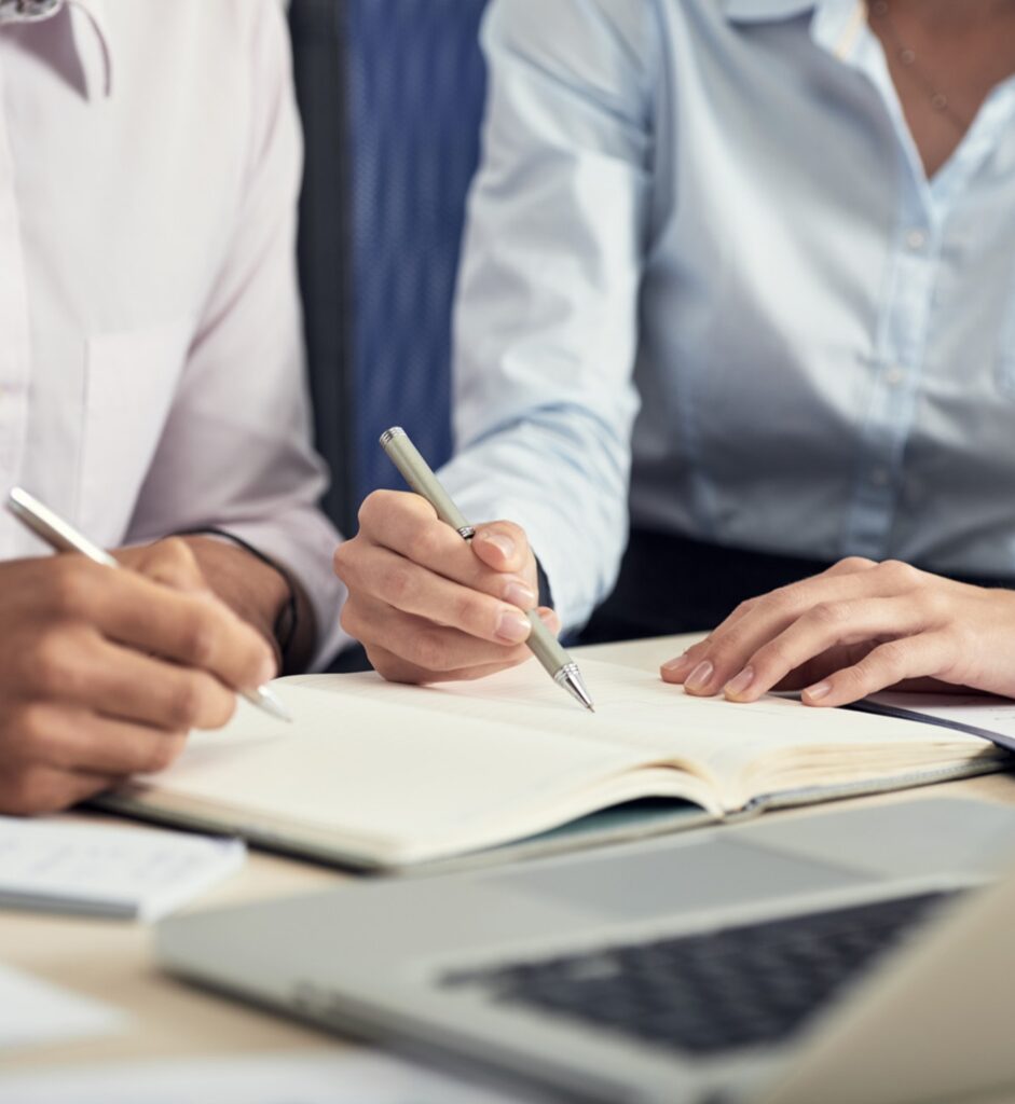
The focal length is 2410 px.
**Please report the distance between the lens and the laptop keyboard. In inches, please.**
22.2 in

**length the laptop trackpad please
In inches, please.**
3.7 in

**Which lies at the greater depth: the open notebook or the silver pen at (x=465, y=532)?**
The silver pen

